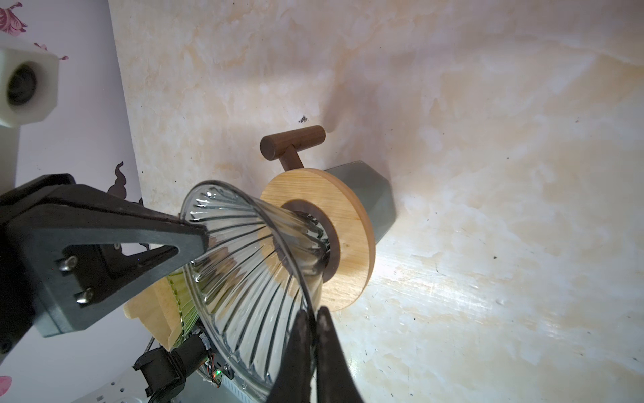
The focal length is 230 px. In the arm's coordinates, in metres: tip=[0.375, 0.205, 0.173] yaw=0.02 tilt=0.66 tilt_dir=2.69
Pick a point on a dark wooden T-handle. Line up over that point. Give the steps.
Dark wooden T-handle: at (280, 146)
Going straight down, the gripper lands at: (363, 261)
Gap right in the image ~ -0.082 m
Gap up in the image ~ 0.067 m
Image right, in the arm's axes = (cos(yaw), sin(yaw)) = (cos(0.02), sin(0.02)) = (1.000, 0.020)
Image up, in the arm's axes = (-sin(yaw), cos(yaw)) = (-0.020, 1.000)
Move = gap right * image right + gap up * image up = -0.082 * (1.000, 0.020) + 0.067 * (-0.020, 1.000) = (-0.083, 0.065) m
New position = tip + move = (0.375, 0.205) + (-0.083, 0.065) = (0.292, 0.270) m
Length of the move = sqrt((-0.083)**2 + 0.065**2) = 0.105 m
Lined up before moving (within 0.02 m)? 0.105 >= 0.02, so no
